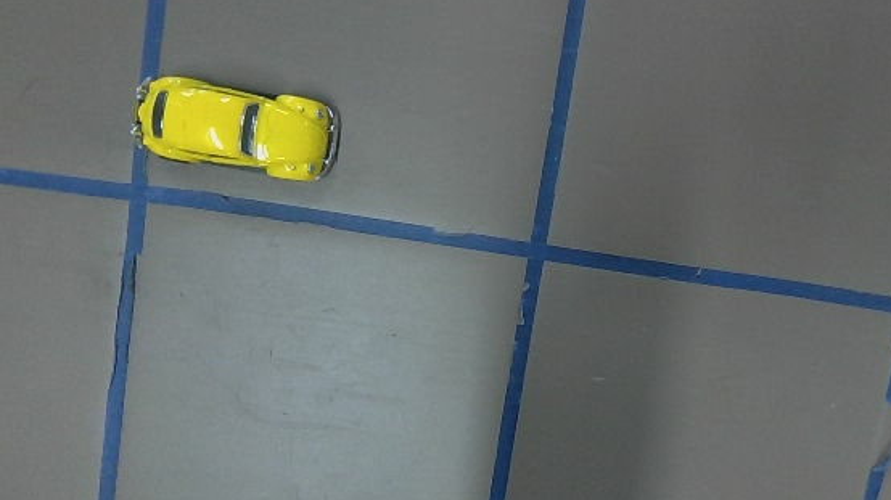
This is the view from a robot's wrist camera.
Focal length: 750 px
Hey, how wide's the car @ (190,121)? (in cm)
Approximately 4.3 cm.

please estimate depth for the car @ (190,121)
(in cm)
Estimated at 41.1 cm.

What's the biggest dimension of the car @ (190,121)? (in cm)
Estimated 11.2 cm.

